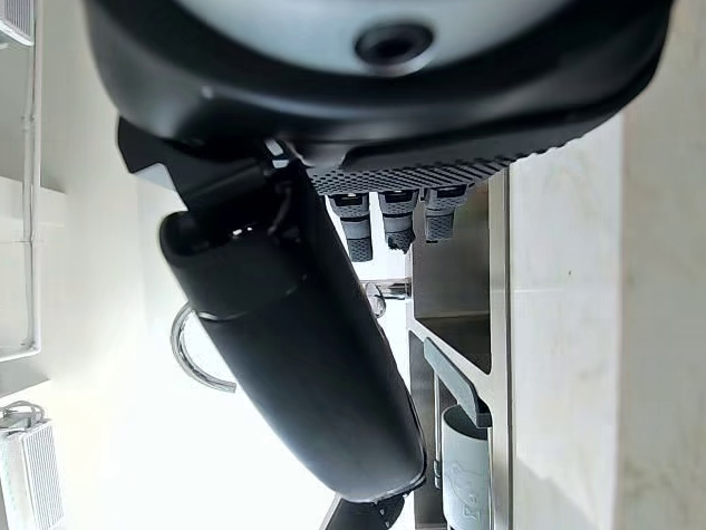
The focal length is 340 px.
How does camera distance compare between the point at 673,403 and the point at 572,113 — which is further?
the point at 673,403

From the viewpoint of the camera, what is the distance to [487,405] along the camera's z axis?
0.272m

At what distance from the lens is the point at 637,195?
148mm

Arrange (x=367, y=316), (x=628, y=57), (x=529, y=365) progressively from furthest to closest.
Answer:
1. (x=529, y=365)
2. (x=367, y=316)
3. (x=628, y=57)

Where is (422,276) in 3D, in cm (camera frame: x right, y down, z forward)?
(11.0, 1.7, 52.9)

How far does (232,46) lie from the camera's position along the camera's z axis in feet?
0.140

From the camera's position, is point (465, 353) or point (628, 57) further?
point (465, 353)

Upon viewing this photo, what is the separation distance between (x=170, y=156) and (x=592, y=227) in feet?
0.604

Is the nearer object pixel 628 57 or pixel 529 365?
pixel 628 57

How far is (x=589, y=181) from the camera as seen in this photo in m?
0.168

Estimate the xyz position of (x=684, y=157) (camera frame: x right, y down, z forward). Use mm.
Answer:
(144, -46, 146)

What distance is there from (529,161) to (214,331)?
22.4cm

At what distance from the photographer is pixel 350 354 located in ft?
0.209

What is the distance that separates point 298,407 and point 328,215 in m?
0.039

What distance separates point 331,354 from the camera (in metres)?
0.063

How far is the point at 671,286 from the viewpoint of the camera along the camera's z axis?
14.8cm

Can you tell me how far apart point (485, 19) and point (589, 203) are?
0.161m

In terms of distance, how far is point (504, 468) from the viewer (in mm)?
245

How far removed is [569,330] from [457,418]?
0.249 meters

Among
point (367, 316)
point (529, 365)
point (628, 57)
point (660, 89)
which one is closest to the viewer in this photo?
point (628, 57)

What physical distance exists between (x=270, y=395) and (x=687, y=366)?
18.5cm

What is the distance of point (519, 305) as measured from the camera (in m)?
0.227

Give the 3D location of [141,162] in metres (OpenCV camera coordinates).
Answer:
(-0.036, -0.017, 0.057)
